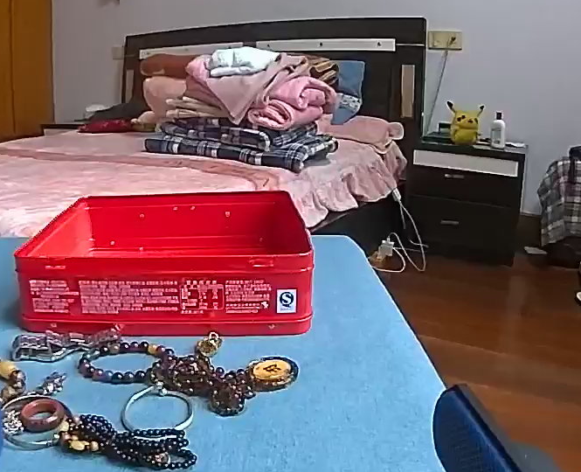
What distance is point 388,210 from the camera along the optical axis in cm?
222.7

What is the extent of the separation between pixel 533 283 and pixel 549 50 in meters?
1.069

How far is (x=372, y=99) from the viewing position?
8.390 ft

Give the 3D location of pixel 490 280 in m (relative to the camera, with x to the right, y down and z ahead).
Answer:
(0.780, 0.168, 1.984)

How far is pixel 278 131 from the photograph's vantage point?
1629 mm

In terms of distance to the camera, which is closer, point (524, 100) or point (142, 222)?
point (142, 222)

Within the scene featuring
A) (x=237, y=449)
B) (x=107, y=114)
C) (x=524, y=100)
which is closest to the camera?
(x=237, y=449)

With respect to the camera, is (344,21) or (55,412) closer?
(55,412)

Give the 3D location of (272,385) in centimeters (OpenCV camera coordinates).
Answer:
(-1.1, 9.8, 34.5)

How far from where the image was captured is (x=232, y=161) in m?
1.633

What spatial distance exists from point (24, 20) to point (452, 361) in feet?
12.009

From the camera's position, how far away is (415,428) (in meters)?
0.305

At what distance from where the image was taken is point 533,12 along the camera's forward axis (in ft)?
7.063

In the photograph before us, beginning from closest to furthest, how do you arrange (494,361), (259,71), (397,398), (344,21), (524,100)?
1. (397,398)
2. (494,361)
3. (259,71)
4. (524,100)
5. (344,21)

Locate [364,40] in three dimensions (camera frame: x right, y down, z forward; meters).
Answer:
(0.386, -0.959, 2.527)

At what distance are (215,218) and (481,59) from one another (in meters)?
2.140

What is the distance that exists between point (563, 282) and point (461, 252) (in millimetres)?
458

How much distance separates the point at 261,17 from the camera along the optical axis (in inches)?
110.65

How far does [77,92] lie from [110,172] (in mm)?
2589

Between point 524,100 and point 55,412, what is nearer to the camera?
point 55,412

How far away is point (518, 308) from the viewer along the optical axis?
5.651ft

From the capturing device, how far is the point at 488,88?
2.349m

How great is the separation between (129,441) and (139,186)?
3.420 feet
